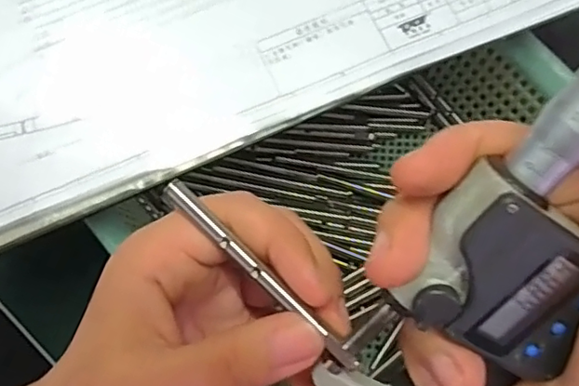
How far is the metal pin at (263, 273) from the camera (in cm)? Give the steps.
Edge pixels: (166, 186), (355, 365)
Physical span ~ 8.0 cm
Span in the image = sqrt((355 - 166)**2 + (365 - 186)**2) = 260 px
Focal length ~ 580 px
Distance = focal length * physical span / span in the image = 580 * 8.0 / 260 = 17.8 cm
